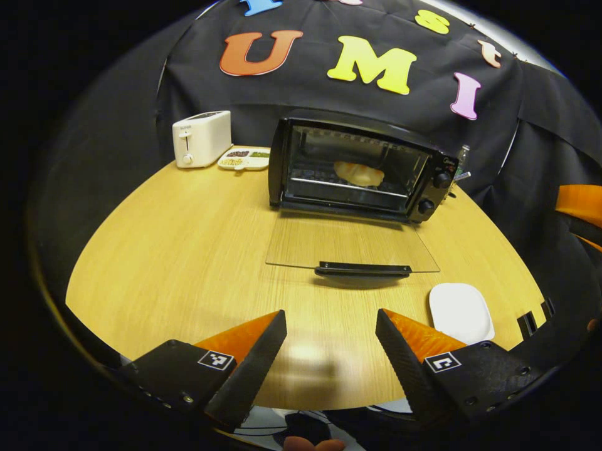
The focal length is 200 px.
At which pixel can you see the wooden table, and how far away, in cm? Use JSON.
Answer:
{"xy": [189, 238], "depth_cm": 29.6}

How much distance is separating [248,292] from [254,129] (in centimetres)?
65.8

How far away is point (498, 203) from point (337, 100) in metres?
0.969

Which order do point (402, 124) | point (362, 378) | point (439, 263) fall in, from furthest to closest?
point (402, 124)
point (439, 263)
point (362, 378)

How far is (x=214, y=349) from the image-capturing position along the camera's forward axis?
0.269 feet

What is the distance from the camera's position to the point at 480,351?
0.045 metres

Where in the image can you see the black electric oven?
(355, 166)

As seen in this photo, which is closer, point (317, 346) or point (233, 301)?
point (317, 346)

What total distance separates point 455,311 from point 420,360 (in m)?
0.237

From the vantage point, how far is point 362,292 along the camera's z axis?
251 millimetres

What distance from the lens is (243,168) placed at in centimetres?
49.9

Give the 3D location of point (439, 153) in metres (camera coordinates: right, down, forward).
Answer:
(0.228, -0.144, 0.260)

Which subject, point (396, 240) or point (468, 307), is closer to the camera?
point (468, 307)

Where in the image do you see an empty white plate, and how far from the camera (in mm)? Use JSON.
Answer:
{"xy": [460, 311], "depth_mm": 205}

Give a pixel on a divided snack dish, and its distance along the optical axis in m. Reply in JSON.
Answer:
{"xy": [244, 158], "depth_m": 0.517}

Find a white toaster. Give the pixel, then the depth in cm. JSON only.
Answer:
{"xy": [201, 138], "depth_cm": 41.4}

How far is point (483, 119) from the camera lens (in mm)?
487

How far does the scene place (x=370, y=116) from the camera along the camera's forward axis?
0.615m

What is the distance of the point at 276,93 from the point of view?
570mm

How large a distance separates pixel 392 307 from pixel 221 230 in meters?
0.296

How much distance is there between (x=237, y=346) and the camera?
3.47 inches

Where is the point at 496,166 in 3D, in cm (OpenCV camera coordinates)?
(98.6, -37.5, 61.8)
